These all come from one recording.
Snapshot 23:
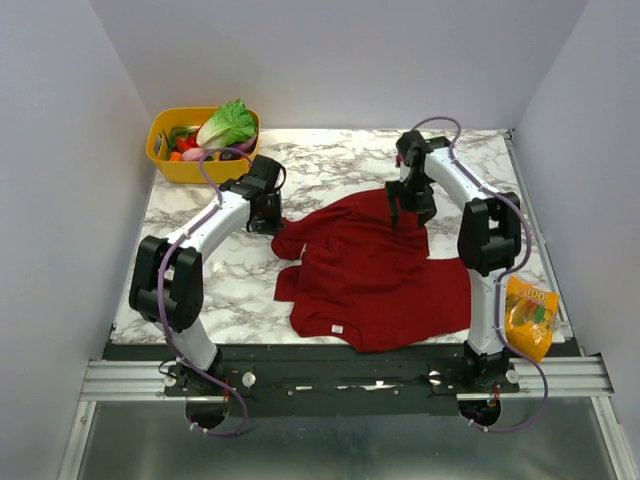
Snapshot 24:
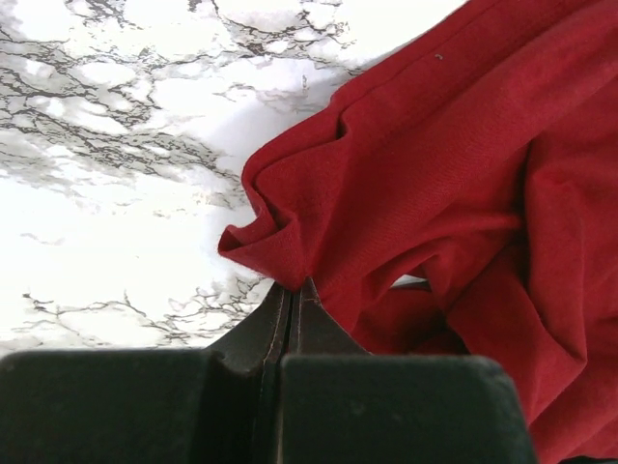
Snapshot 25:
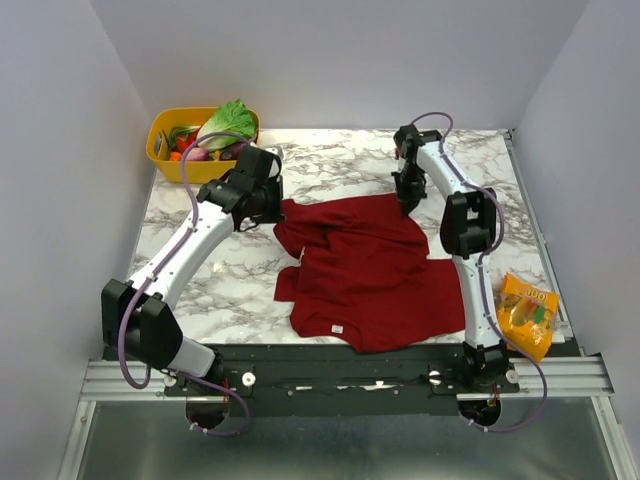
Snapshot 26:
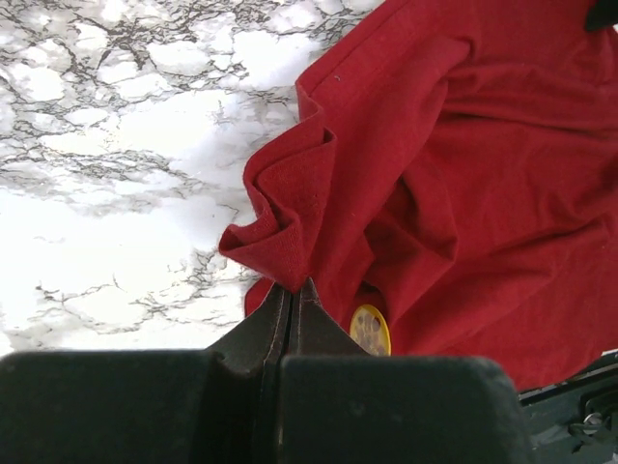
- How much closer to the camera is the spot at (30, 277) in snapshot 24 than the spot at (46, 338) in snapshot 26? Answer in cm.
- 8.3 cm.
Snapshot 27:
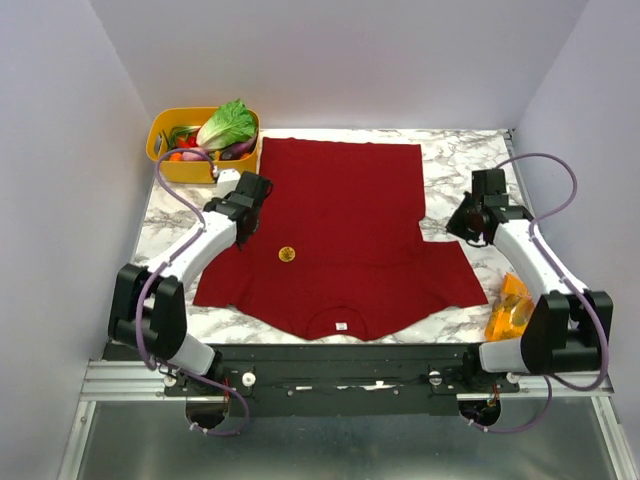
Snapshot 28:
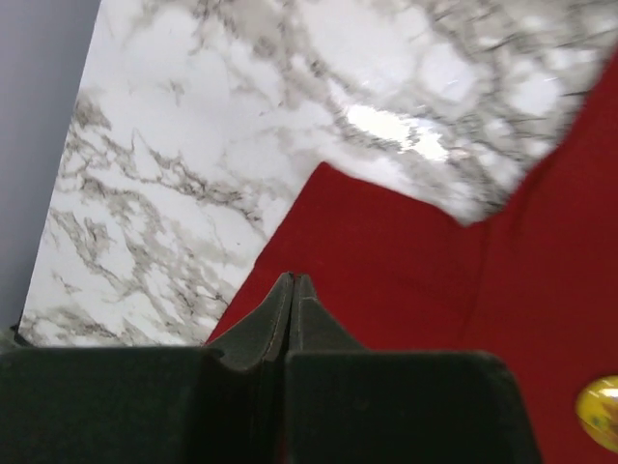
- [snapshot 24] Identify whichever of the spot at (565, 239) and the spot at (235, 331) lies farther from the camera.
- The spot at (565, 239).
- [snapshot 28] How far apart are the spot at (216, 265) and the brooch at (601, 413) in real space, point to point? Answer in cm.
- 24.3 cm.
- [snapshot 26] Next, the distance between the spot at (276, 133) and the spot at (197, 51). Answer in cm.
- 8.0 cm.
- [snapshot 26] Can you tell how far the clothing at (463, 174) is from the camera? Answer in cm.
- 33.1 cm.
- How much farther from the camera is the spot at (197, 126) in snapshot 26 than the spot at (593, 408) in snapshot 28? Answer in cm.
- 8.2 cm.
